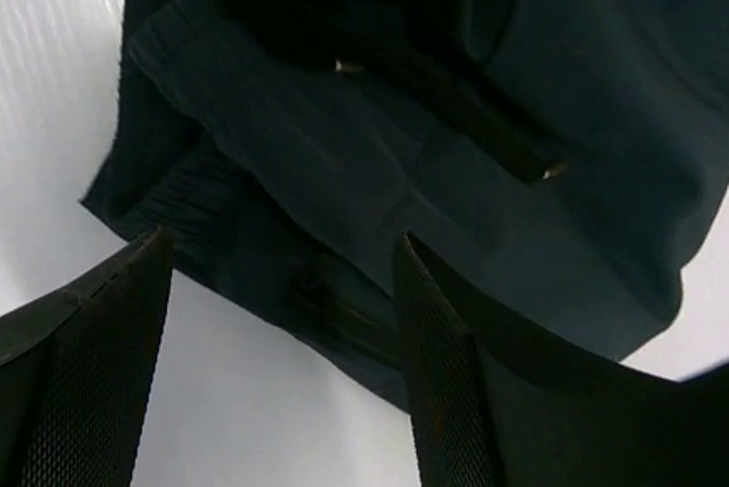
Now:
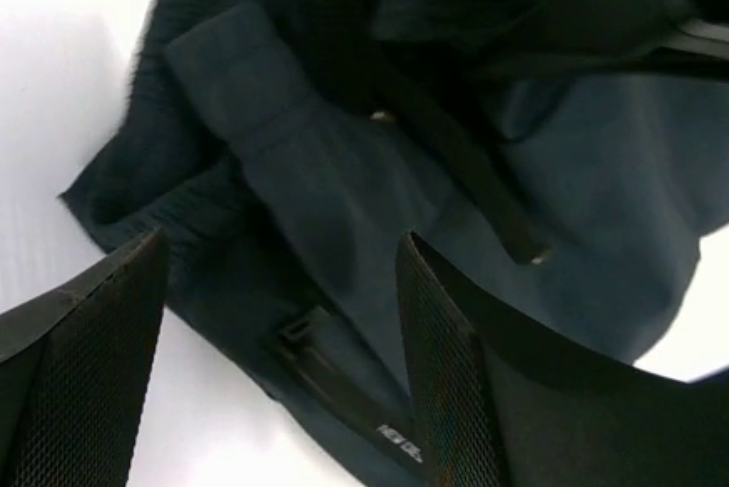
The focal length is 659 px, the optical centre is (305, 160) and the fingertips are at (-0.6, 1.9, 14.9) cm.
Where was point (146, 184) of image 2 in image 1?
[149, 174]
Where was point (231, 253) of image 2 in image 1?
[242, 221]
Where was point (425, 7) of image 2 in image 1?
out of view
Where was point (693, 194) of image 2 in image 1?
[716, 79]
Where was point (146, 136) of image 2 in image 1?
[140, 133]
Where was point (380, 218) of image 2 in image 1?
[361, 166]
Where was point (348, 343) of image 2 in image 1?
[361, 285]
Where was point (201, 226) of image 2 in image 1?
[206, 203]
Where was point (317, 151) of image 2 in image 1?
[281, 114]
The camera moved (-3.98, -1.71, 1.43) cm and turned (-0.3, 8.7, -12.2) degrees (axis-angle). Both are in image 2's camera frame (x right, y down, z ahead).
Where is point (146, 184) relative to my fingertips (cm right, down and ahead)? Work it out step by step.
Match in image 1: (149, 174)
Lens distortion: small
Without the rotation = (149, 174) rotated by (0.3, -8.7, 12.2) degrees = (40, 125)
Parallax in x = 40 - 146 = -106 px
Pixels from centre = 40 - 305 = -265 px
Depth = (focal length × move right - pixels from centre × move ahead) / parallax = (659 × (-3.98) - (-265) × 1.43) / (-106) = (-2622.82 - (-378.95)) / (-106) = -2243.87 / (-106) = 21.2 cm
Right of the camera = (x - centre x) × depth / focal length = (146 - 305) × 21.2 / 659 = -5.1 cm
Down from the camera = (y - centre y) × depth / focal length = (184 - 160) × 21.2 / 659 = 0.8 cm
From the fingertips = (right, down, depth) - fingertips = (-5.1, 0.8, 21.2) - (-0.6, 1.9, 14.9) = (-4.5, -1.1, 6.3) cm
Is that point where the fingertips would close? no
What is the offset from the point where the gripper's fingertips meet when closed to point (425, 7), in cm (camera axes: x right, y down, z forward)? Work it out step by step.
Match in image 1: out of view, so can't triangulate
Depth by eye ≈ 17.5 cm
Right of the camera = (x - centre x) × depth / focal length = (425 - 305) × 17.5 / 659 = 3.2 cm
Down from the camera = (y - centre y) × depth / focal length = (7 - 160) × 17.5 / 659 = -4.1 cm
From the fingertips = (right, down, depth) - fingertips = (3.2, -4.1, 17.5) - (-0.6, 1.9, 14.9) = (3.8, -6.0, 2.6) cm
Is that point where the fingertips would close? no
